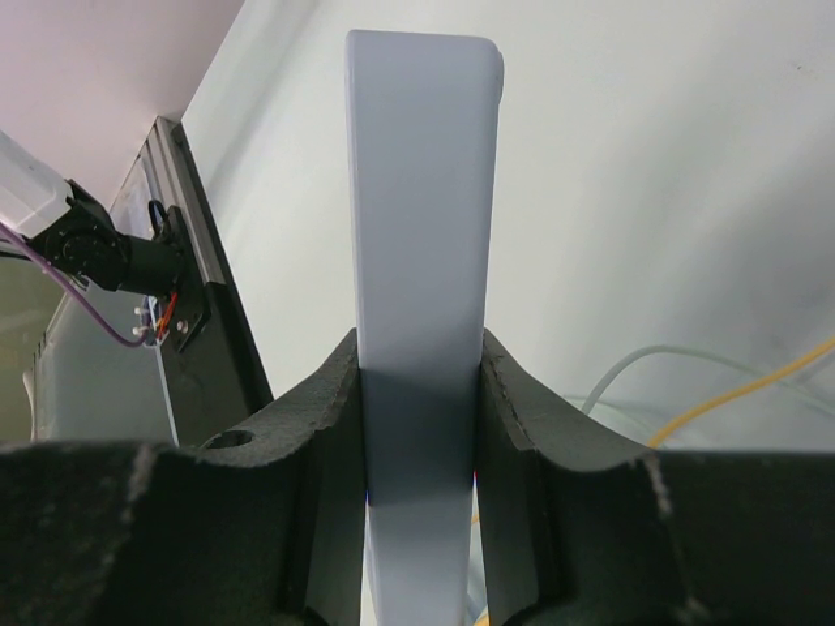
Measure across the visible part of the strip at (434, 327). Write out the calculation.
Actual span ≈ 2.9 cm
Edges: (358, 327), (483, 327)
Span in pixels = 483 - 358 = 125 px
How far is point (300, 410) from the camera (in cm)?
9.2
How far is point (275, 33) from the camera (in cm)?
65.8
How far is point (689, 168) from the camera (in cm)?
28.1
